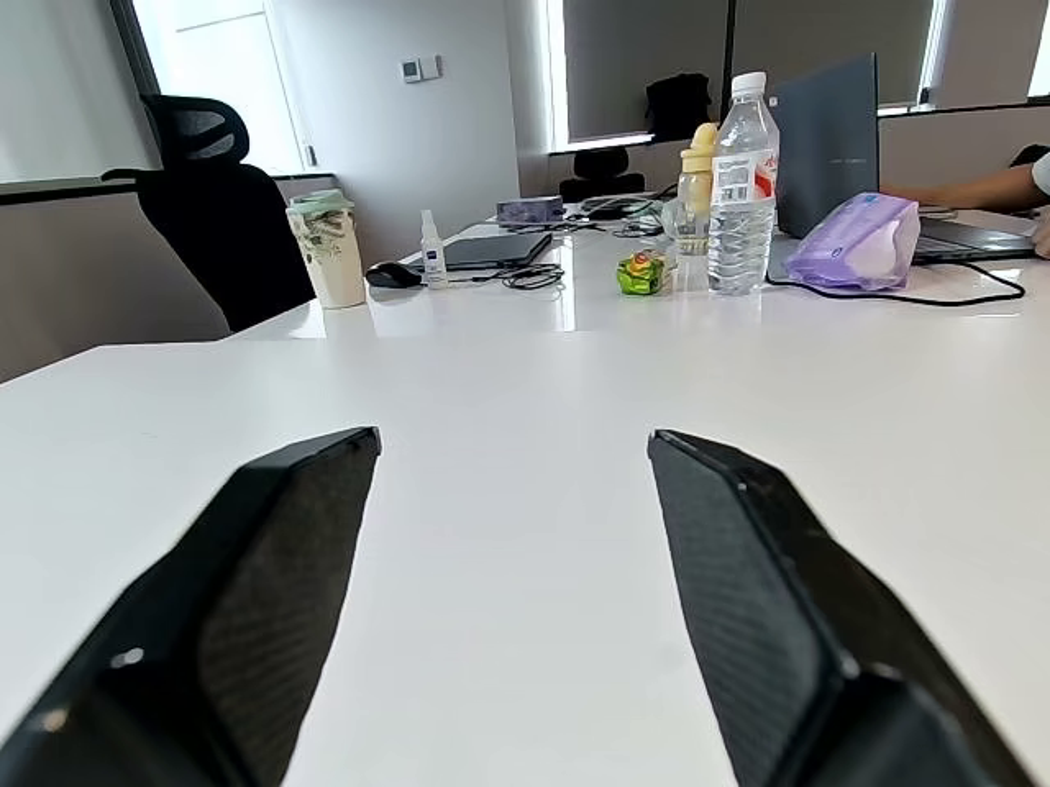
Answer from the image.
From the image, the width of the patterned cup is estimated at 7.4 cm.
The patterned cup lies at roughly 69.9 cm from the camera.
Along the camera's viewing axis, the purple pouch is 53.8 cm out.
